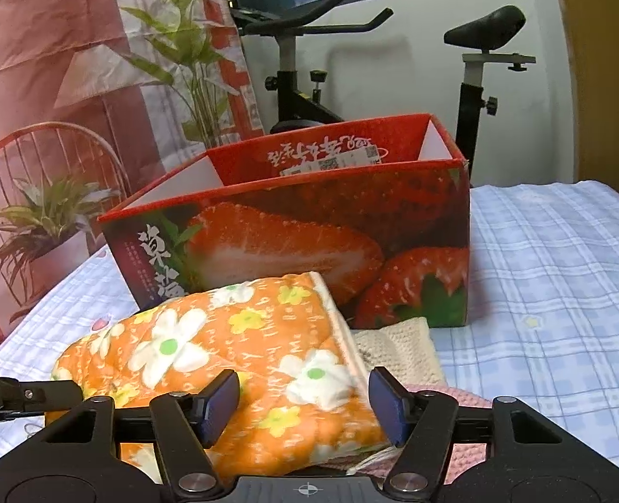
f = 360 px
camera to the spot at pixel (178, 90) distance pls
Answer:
About 32.2 in
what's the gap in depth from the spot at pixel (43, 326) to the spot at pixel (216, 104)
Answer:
About 20.4 in
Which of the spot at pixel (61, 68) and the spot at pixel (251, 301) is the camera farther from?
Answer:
The spot at pixel (61, 68)
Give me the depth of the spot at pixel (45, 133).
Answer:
About 21.2 in
